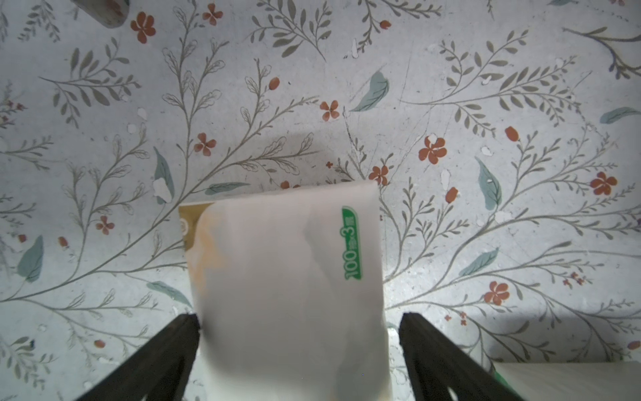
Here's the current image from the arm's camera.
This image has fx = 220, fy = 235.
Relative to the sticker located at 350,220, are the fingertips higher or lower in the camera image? lower
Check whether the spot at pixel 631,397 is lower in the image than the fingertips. yes
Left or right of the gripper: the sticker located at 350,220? right
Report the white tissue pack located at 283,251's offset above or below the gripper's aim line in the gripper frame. 1.2 inches up
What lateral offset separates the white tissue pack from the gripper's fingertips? 0.3 inches to the left
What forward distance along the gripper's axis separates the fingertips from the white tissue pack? approx. 0.4 inches
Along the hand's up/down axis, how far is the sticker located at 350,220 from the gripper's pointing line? 1.6 inches up
